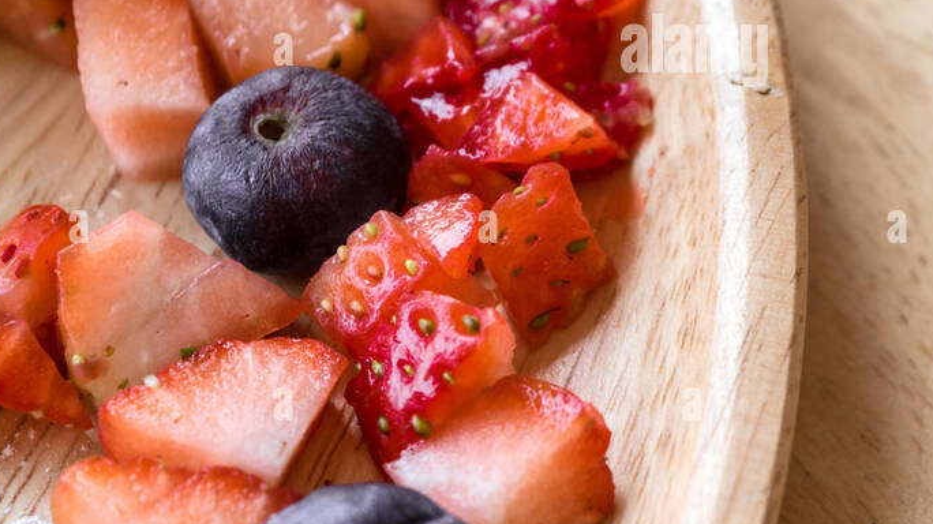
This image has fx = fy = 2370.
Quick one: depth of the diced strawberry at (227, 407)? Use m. 0.148 meters.
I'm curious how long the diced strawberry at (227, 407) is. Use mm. 16 millimeters.
